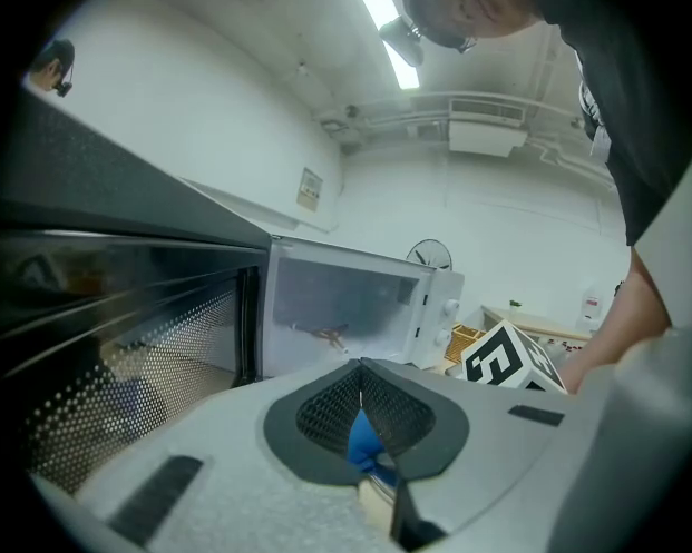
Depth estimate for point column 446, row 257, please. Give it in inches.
Somewhere near 74in.
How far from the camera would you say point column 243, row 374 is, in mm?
182mm from the camera.
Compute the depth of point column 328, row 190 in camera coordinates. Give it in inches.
Maybe 105in.
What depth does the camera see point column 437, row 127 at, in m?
It's roughly 1.79m from the lens.
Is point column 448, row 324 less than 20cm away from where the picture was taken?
Nope
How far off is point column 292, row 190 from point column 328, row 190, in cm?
77cm or so.
